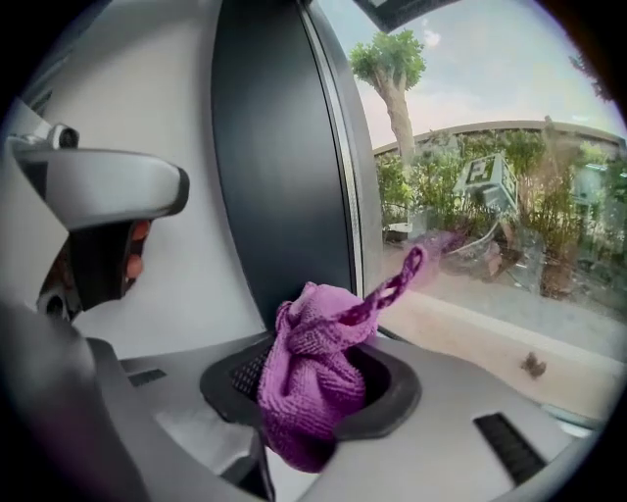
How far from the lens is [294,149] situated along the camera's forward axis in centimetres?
11.2

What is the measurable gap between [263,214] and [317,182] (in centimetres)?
5.9

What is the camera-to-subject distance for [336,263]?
160mm

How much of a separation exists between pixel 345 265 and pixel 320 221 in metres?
0.059

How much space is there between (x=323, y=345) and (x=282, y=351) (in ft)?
0.086

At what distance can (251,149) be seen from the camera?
0.095 metres

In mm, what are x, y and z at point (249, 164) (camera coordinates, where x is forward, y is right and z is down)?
(98, -50, -70)

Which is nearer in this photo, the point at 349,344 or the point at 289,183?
the point at 349,344

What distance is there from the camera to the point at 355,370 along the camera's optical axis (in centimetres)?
6.7

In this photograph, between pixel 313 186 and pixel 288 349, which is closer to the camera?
pixel 288 349

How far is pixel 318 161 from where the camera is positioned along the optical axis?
0.411 ft

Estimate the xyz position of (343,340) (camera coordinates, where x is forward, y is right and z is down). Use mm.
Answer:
(71, 15, 46)

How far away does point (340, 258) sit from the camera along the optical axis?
161 millimetres

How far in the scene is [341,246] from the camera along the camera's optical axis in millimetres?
158

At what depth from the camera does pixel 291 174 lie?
116 millimetres

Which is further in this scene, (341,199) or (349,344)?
(341,199)

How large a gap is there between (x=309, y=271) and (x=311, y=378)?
9.5 centimetres

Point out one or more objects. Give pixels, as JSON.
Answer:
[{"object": "marker board", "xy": [485, 175]}]
